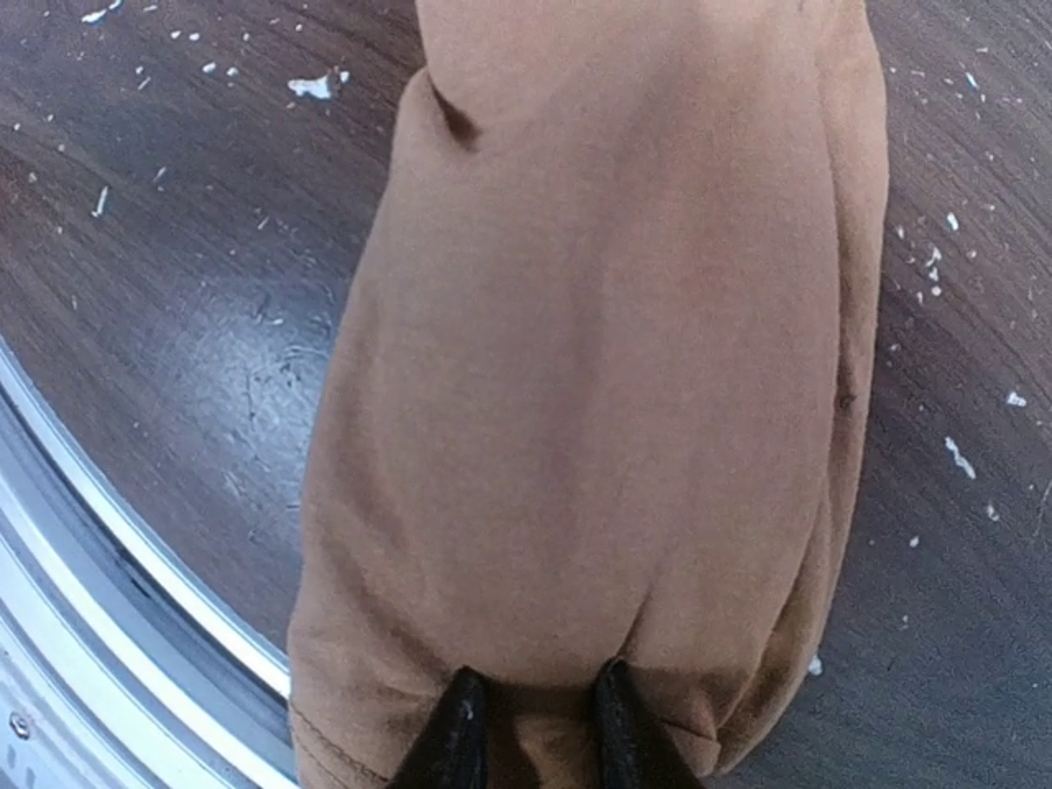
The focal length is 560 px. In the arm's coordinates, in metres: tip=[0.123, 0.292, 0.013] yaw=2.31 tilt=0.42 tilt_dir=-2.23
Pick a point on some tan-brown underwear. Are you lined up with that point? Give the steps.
Tan-brown underwear: pixel (585, 452)
Going straight down, the gripper lands at: (541, 689)
Offset right in the image ≈ 0.009 m
Offset up in the image ≈ 0.045 m
Image right, in the arm's axes = (cos(yaw), sin(yaw)) = (cos(2.31), sin(2.31)) = (-0.674, 0.739)
Image up, in the arm's axes = (-sin(yaw), cos(yaw)) = (-0.739, -0.674)
Move = offset right × image right + offset up × image up = 0.009 × (-0.674, 0.739) + 0.045 × (-0.739, -0.674) = (-0.039, -0.024) m
Goal = tip + move = (0.123, 0.292) + (-0.039, -0.024) = (0.084, 0.268) m
Distance to move = √((-0.039)² + (-0.024)²) = 0.046 m
Lined up (within 0.02 m)? 0.046 ≥ 0.02, so no
